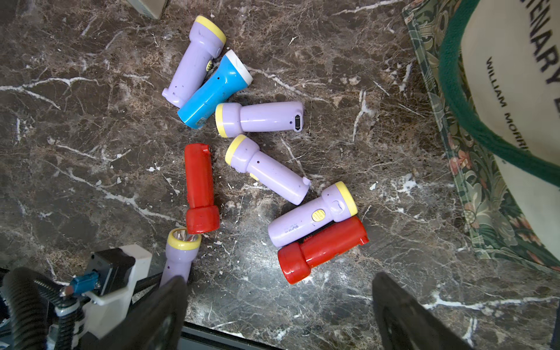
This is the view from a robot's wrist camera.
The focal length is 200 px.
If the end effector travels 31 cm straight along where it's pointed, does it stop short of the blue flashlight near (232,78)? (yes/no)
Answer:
no
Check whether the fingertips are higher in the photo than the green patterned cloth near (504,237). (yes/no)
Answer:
no
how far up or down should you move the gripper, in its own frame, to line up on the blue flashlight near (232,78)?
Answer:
7.7 cm up
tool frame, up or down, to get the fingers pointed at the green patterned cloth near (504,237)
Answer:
down
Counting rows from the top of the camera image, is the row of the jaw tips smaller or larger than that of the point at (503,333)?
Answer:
smaller
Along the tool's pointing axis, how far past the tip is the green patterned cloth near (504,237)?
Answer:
11.5 cm
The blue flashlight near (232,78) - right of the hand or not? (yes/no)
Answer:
no
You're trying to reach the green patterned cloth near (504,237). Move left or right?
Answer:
right
